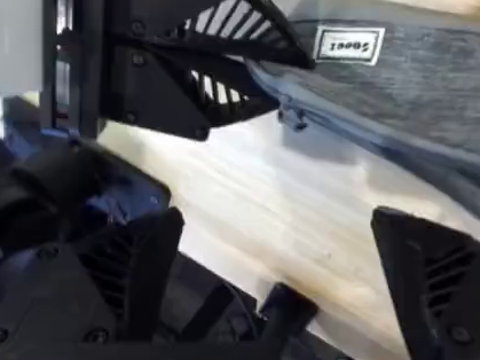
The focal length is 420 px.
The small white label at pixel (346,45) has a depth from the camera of 22.3 cm.
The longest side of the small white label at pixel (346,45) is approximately 3.6 cm.
